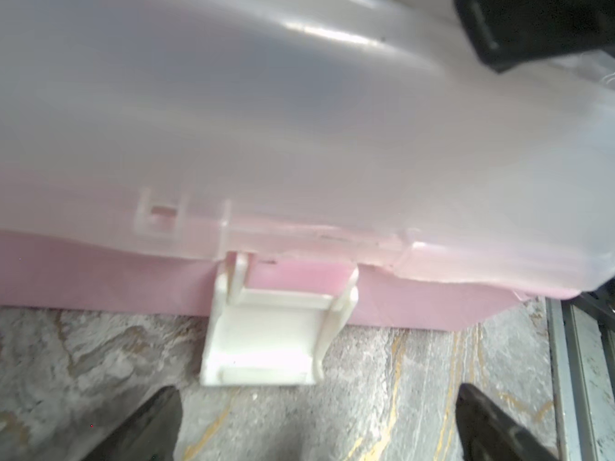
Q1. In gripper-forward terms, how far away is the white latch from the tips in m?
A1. ~0.017 m

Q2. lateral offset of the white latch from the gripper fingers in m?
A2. 0.017 m left

